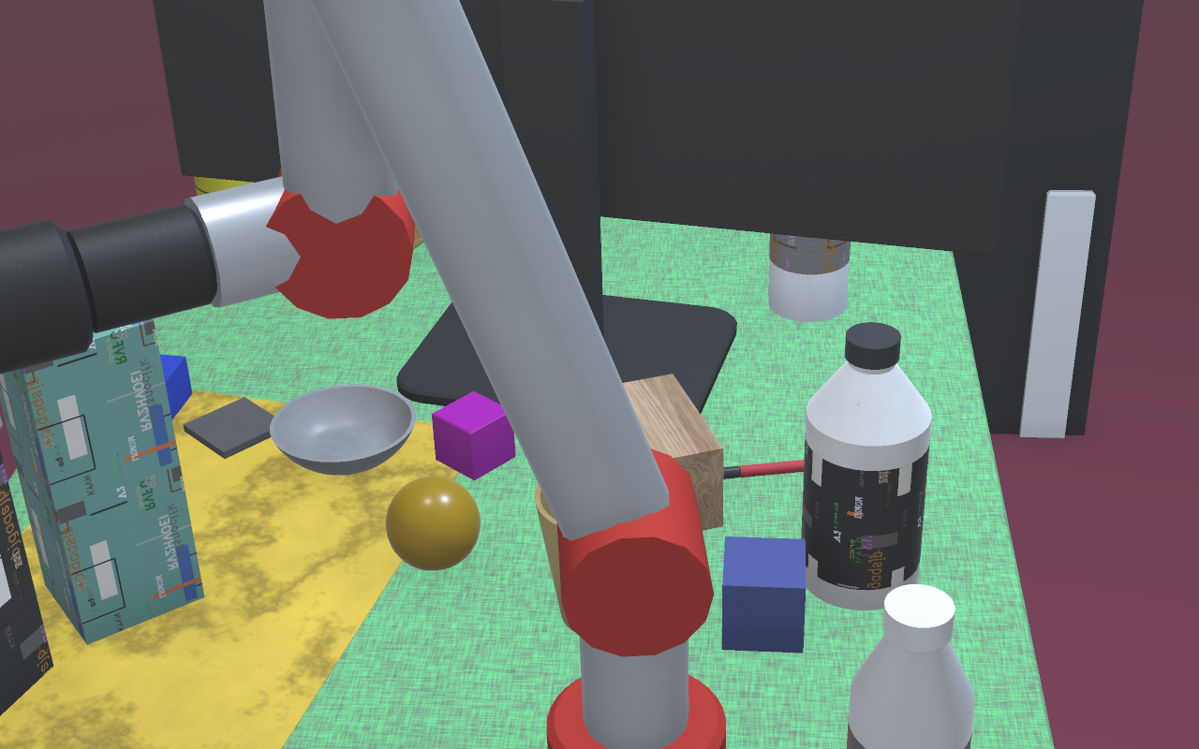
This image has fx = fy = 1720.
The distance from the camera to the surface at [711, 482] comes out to 105.0 centimetres.
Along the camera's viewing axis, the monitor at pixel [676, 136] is 113.6 centimetres out.
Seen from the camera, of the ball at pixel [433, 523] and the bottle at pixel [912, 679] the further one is the ball.
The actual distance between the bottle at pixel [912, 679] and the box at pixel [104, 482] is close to 46.5 centimetres.
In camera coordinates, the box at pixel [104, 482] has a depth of 94.9 centimetres.
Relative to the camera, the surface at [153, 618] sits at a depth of 100.7 centimetres.
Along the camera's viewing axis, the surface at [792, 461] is 111.7 centimetres out.
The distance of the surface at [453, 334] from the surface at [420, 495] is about 27.7 centimetres.
